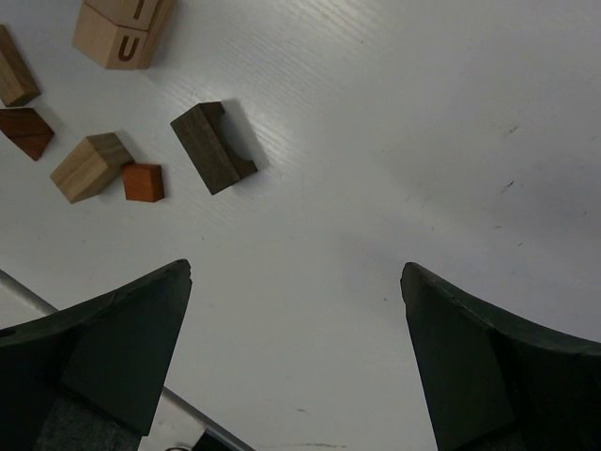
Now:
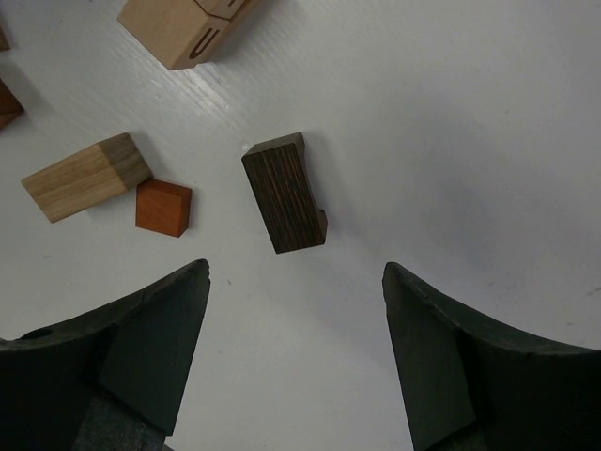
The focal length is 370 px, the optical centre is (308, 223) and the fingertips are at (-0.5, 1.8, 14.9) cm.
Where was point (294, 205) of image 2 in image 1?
[212, 151]
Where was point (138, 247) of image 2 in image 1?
[132, 217]
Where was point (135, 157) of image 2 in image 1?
[118, 147]
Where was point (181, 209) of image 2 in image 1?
[151, 178]
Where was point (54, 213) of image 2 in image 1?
[71, 195]
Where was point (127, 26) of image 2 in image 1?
[78, 47]
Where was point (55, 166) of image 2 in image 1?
[66, 160]
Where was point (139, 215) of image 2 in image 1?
[127, 190]
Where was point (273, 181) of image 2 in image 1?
[194, 136]
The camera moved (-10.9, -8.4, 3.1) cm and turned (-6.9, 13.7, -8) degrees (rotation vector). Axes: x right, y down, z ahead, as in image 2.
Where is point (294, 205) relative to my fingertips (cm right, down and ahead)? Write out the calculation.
Same point in image 1: (212, 151)
Lens distortion: small
Without the rotation = (212, 151) rotated by (6.9, -13.7, 8) degrees = (120, 73)
Parallax in x = 120 − 294 = -174 px
Pixels from centre = 120 − 308 = -188 px
Depth = (focal length × move right − pixels from centre × move ahead) ÷ parallax = (370 × (-10.9) − (-188) × 3.1) ÷ (-174) = (-4033 − (-582.8)) ÷ (-174) = -3450.2 ÷ (-174) = 19.8 cm
Right of the camera = (x − centre x) × depth ÷ focal length = (294 − 308) × 19.8 ÷ 370 = -0.7 cm
Down from the camera = (y − centre y) × depth ÷ focal length = (205 − 223) × 19.8 ÷ 370 = -1.0 cm
From the fingertips = (right, down, depth) − fingertips = (-0.7, -1.0, 19.8) − (-0.5, 1.8, 14.9) = (-0.2, -2.8, 4.9) cm
Is that point where the fingertips would close? no
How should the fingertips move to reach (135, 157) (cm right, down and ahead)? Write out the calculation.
Same point in image 1: (118, 147)
Lens distortion: small
Without the rotation = (118, 147) rotated by (6.9, -13.7, 8) degrees = (-4, 42)
Parallax in x = -4 − 135 = -139 px
Pixels from centre = -4 − 308 = -312 px
Depth = (focal length × move right − pixels from centre × move ahead) ÷ parallax = (370 × (-10.9) − (-312) × 3.1) ÷ (-139) = (-4033 − (-967.2)) ÷ (-139) = -3065.8 ÷ (-139) = 22.1 cm
Right of the camera = (x − centre x) × depth ÷ focal length = (135 − 308) × 22.1 ÷ 370 = -10.3 cm
Down from the camera = (y − centre y) × depth ÷ focal length = (157 − 223) × 22.1 ÷ 370 = -3.9 cm
From the fingertips = (right, down, depth) − fingertips = (-10.3, -3.9, 22.1) − (-0.5, 1.8, 14.9) = (-9.8, -5.7, 7.2) cm
Is that point where the fingertips would close? no
